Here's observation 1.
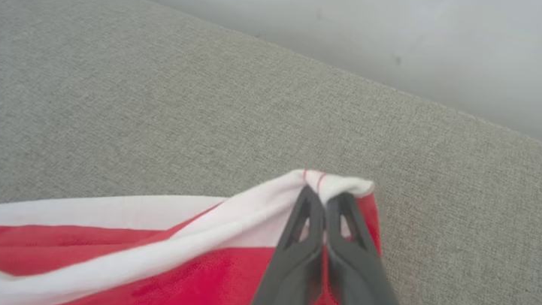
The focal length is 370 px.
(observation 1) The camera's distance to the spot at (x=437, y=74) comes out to 34.8 cm.
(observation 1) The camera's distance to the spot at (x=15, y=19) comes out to 31.6 cm.
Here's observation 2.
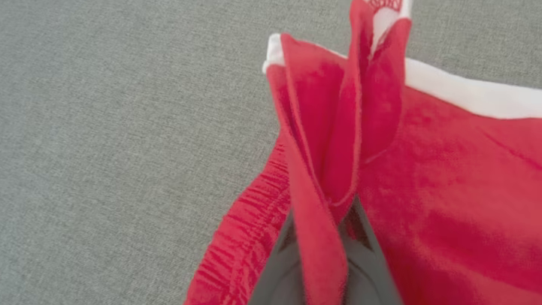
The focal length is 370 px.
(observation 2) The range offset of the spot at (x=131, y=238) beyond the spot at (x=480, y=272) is 7.0 cm.
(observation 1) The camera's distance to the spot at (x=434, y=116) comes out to 21.1 cm.
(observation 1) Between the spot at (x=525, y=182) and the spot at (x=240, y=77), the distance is 18.2 cm.
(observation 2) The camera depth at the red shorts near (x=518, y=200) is 13.8 cm.
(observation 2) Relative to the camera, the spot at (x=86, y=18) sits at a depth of 28.8 cm.
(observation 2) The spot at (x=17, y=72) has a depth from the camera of 28.4 cm.
